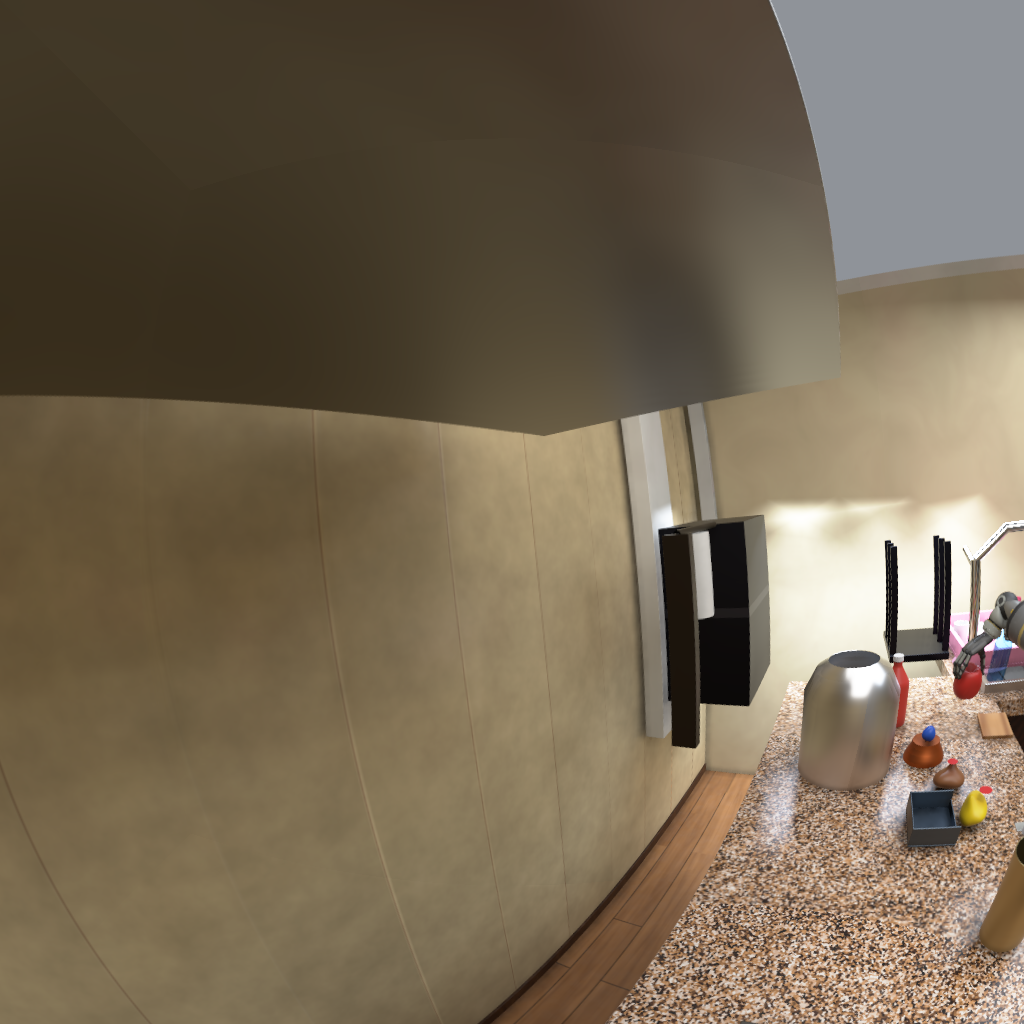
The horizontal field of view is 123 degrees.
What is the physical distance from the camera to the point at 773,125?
13.1 cm

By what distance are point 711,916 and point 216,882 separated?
33.73 inches

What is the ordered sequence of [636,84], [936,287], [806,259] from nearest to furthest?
[636,84], [806,259], [936,287]

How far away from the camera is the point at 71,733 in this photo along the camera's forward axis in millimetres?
421

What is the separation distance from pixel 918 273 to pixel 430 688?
9.245ft

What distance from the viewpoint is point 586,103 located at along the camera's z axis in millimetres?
131

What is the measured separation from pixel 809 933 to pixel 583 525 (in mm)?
1281

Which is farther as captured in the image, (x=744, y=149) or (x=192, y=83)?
(x=744, y=149)

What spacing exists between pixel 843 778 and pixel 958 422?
188.8 cm

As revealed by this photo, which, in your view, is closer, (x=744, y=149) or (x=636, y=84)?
(x=636, y=84)

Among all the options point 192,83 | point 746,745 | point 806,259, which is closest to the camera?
point 192,83

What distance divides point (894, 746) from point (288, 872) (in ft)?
4.844

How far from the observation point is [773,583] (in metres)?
2.223

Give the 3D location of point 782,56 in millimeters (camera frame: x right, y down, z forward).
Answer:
(96, -162, 93)

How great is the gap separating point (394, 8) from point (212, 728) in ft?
2.788

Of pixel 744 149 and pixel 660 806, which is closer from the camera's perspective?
pixel 744 149

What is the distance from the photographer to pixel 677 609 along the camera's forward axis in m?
1.265

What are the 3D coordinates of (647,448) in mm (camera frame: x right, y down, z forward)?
(518, -243, 1759)

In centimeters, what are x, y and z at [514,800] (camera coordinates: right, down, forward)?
(0.7, 78.9, 113.7)

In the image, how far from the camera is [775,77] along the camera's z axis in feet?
0.341

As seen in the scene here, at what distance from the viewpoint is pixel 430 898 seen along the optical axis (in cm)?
86.8

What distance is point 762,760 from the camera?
1050 mm

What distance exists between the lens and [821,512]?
2.050 metres
